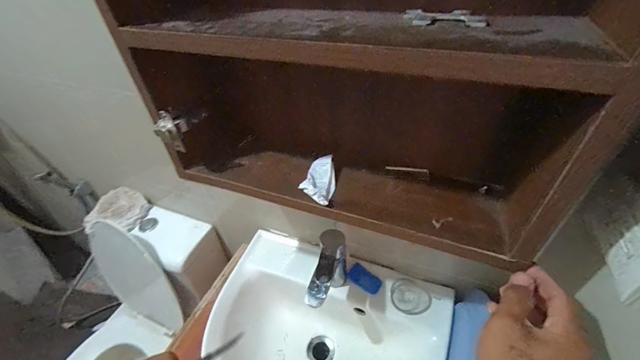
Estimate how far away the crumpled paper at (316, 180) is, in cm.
42.2
